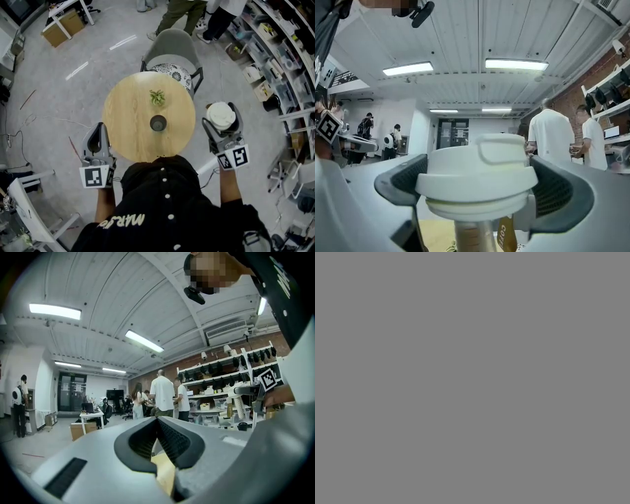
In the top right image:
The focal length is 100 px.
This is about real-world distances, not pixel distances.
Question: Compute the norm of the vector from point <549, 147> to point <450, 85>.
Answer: Approximately 2.99 m.

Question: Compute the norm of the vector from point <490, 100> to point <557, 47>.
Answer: Approximately 3.04 m.

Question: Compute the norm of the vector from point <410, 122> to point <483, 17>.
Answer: Approximately 3.89 m.

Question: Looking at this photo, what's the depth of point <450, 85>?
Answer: Approximately 3.05 m.

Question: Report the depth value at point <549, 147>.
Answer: Approximately 0.93 m.

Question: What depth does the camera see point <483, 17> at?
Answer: Approximately 1.03 m.

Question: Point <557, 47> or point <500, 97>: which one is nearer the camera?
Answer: Point <557, 47>.

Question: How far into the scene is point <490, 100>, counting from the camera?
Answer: Approximately 4.12 m.

